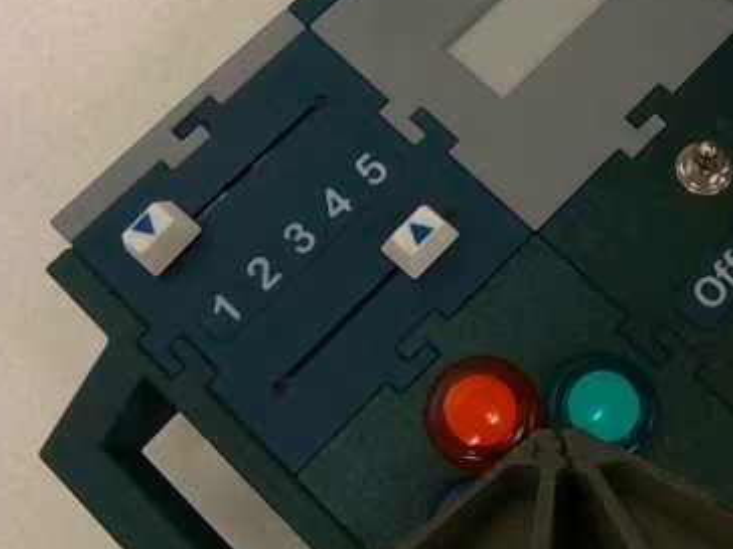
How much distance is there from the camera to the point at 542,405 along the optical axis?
0.24m

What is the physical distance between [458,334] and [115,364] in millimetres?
99

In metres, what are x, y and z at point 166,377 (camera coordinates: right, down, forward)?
(-0.056, 0.030, 0.261)

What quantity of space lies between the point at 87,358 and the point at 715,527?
30.7cm

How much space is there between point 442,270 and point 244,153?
7.1 cm

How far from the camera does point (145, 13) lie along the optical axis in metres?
0.40

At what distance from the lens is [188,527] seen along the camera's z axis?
0.26 metres

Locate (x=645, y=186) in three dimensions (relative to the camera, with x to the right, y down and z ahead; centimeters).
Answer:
(8.4, -2.7, 25.3)

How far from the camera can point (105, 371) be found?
26.6cm

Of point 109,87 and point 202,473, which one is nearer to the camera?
point 202,473

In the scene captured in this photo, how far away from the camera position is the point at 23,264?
375 millimetres

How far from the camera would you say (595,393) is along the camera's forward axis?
0.763 ft

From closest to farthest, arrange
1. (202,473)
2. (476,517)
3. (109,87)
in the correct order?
(476,517) → (202,473) → (109,87)

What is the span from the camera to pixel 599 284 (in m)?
0.25

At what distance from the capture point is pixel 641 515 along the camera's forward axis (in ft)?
0.32

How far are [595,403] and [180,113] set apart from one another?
0.508ft

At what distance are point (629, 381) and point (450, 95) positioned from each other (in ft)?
0.34

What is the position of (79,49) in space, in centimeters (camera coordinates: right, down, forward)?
(-11.9, -9.5, 39.6)

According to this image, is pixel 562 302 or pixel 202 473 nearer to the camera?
pixel 562 302

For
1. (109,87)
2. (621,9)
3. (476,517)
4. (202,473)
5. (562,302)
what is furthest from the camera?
(109,87)

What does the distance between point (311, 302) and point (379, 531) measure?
0.07 m

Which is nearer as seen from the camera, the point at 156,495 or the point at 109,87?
the point at 156,495

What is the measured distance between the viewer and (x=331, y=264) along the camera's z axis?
26.2 centimetres
